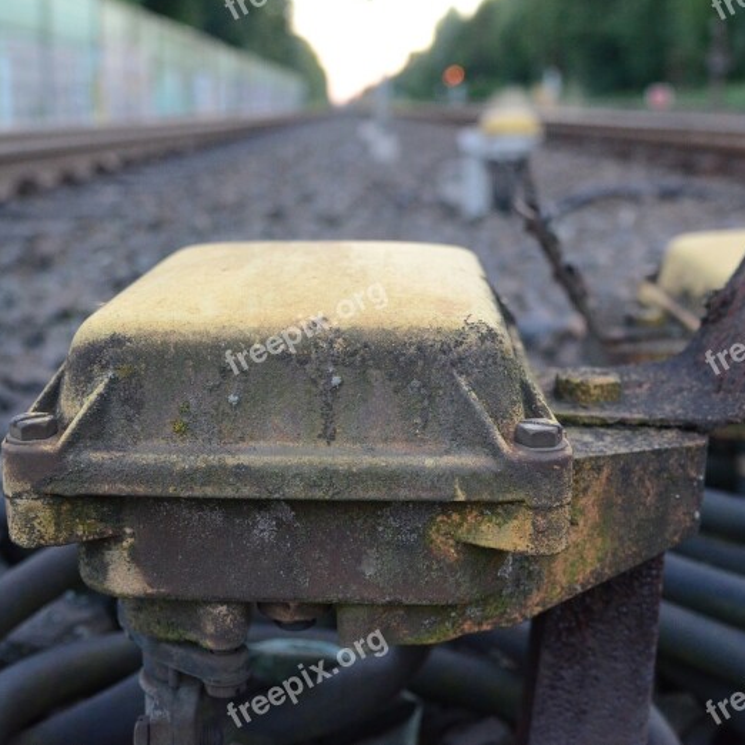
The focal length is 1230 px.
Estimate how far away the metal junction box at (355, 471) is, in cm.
45.2
